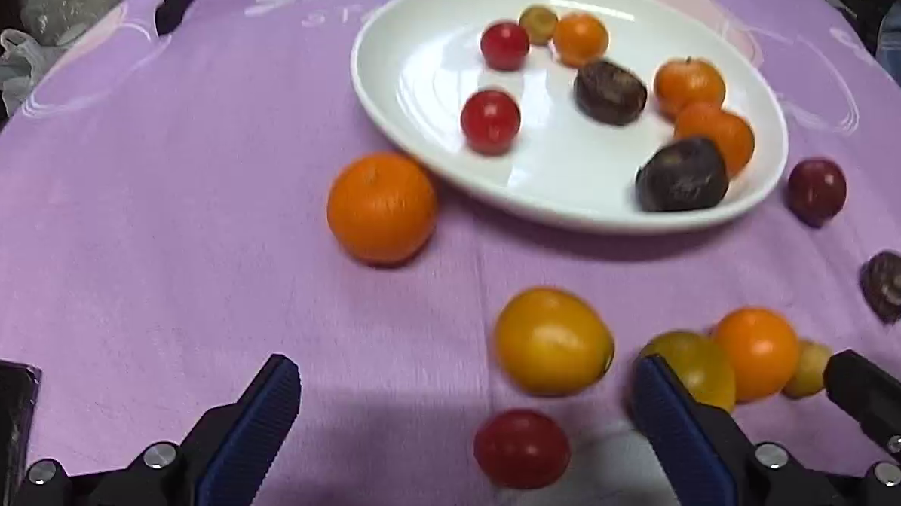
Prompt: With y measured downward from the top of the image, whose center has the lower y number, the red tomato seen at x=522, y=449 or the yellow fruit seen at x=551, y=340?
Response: The yellow fruit.

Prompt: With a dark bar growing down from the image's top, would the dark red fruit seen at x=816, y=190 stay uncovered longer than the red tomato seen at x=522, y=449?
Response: No.

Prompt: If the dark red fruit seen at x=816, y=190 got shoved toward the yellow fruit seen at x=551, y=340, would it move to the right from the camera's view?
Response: No.

